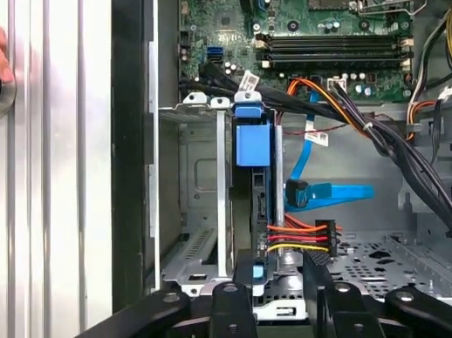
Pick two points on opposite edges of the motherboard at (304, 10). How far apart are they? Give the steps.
True size ≈ 23.9 cm
Edges: (181, 10), (410, 10)
Size in the image = 410 - 181 = 229 px
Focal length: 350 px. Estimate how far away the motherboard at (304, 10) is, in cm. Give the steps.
Distance = focal length × true size / size in the image = 350 × 23.9 / 229 = 36.5 cm
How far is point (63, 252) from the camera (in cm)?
38.3
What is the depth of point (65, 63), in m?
0.388
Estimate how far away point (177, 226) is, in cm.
34.9
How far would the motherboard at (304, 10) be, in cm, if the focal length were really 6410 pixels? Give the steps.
Distance = focal length × true size / size in the image = 6410 × 23.9 / 229 = 669.0 cm
